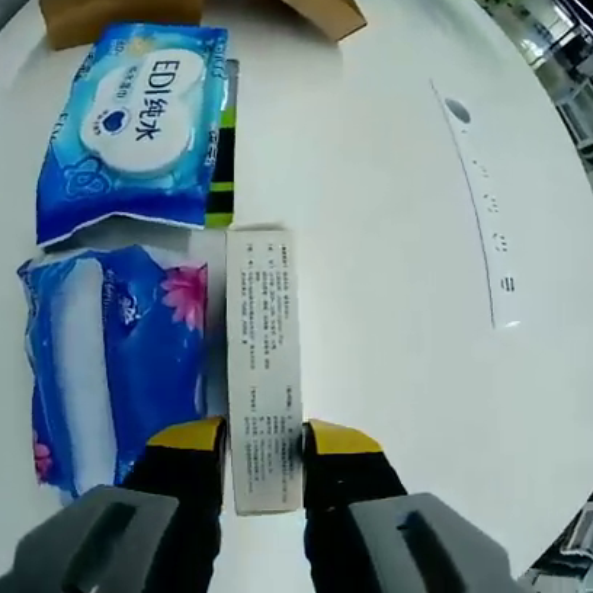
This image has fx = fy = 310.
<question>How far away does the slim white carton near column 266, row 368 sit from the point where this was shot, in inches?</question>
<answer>Estimated at 4.3 inches.</answer>
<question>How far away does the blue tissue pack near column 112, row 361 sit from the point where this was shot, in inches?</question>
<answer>Estimated at 4.1 inches.</answer>
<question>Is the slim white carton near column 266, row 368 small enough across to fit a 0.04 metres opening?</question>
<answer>yes</answer>
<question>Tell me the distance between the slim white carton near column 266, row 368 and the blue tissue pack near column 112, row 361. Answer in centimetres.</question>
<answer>That's roughly 5.9 centimetres.</answer>
